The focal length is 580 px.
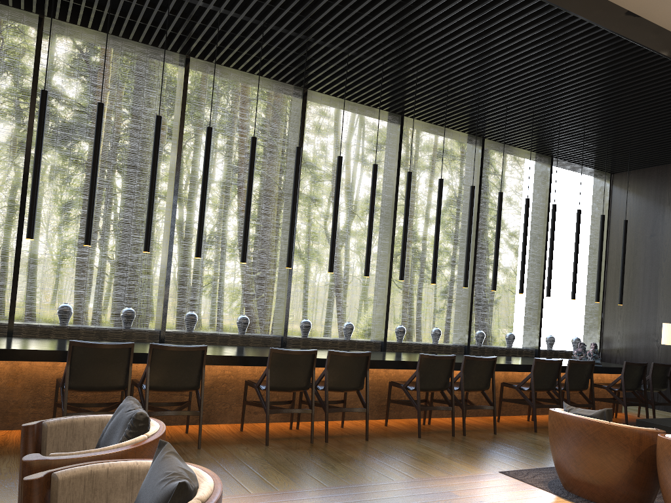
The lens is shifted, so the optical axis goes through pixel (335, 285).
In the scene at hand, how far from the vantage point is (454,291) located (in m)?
8.61

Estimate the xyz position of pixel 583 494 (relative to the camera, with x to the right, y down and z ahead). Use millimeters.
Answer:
(1759, 1478, 4113)

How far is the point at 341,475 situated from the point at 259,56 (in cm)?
468

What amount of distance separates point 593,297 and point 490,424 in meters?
4.72

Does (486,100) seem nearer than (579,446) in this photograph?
No

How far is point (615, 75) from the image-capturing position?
6.28 metres

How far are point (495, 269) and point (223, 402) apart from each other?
379cm

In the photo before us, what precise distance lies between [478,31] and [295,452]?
13.8 ft

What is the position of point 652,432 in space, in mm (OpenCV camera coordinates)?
(2122, 983, 3885)

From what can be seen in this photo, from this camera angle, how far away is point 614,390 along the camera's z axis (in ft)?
24.4

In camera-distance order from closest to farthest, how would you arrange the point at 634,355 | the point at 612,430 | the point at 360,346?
1. the point at 612,430
2. the point at 360,346
3. the point at 634,355

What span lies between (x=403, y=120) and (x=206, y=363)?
4802 millimetres

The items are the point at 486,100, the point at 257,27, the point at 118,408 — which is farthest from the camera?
the point at 486,100

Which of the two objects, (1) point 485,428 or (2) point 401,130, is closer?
(1) point 485,428

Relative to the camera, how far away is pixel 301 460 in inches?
179

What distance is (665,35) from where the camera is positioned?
18.6 ft

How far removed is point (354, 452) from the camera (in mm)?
4918

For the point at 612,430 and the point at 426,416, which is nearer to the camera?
the point at 612,430

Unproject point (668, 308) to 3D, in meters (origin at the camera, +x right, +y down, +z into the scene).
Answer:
(5.24, 0.35, 9.13)

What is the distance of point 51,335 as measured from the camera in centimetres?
603

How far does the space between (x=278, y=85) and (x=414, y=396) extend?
4.15 m

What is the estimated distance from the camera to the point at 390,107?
773 cm

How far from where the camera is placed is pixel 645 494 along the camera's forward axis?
3921 millimetres
